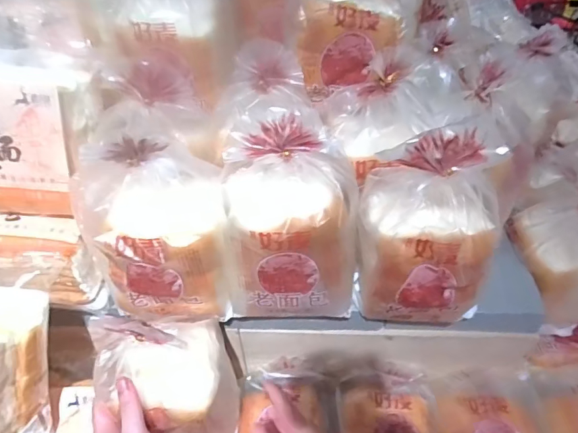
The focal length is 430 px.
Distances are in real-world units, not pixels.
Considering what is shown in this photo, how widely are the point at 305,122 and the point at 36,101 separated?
291mm

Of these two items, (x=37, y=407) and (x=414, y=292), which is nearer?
(x=414, y=292)

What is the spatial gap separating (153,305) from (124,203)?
137mm

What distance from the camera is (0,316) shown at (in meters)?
0.483

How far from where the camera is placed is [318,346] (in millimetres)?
635

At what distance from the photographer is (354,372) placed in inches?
24.56

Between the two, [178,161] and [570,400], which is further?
[570,400]

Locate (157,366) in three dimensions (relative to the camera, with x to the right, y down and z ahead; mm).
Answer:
(-140, 159, 459)

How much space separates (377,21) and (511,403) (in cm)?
51.6

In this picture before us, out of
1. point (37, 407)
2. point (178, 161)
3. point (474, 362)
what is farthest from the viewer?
point (474, 362)

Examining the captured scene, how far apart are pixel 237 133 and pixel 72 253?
0.258 metres

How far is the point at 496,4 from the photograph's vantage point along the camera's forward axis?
0.877 meters

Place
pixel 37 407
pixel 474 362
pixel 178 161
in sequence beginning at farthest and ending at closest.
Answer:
1. pixel 474 362
2. pixel 37 407
3. pixel 178 161

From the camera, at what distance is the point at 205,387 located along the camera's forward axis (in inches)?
17.94

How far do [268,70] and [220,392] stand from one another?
1.236ft

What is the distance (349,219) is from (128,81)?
1.007 feet

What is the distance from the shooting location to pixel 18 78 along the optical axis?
466 mm

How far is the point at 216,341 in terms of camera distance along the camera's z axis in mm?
494

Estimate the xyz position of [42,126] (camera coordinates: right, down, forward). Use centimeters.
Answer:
(-27.1, -9.9, 47.3)

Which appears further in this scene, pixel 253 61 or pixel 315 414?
pixel 315 414

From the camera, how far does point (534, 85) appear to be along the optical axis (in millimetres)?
584

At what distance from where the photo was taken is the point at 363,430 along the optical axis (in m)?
0.573

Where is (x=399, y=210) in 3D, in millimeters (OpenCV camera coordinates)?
(110, -6, 426)
